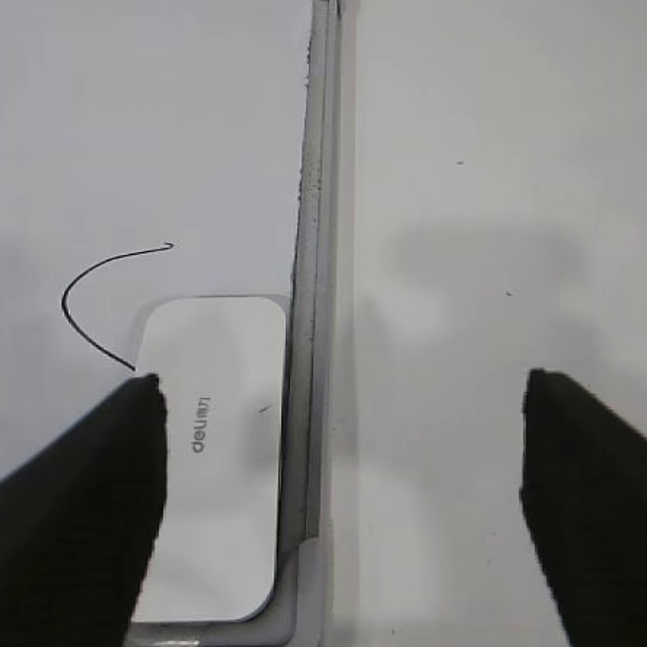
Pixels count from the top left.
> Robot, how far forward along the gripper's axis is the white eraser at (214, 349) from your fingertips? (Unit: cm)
In the pointing direction, the distance still to close between the jaws and the white eraser at (214, 349) is 16.2 centimeters.
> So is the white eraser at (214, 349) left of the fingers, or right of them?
Relative to my fingers, the white eraser at (214, 349) is on my left.
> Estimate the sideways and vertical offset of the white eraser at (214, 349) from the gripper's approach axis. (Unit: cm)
The sideways and vertical offset from the gripper's axis to the white eraser at (214, 349) is 5.1 centimeters to the left and 8.1 centimeters down.
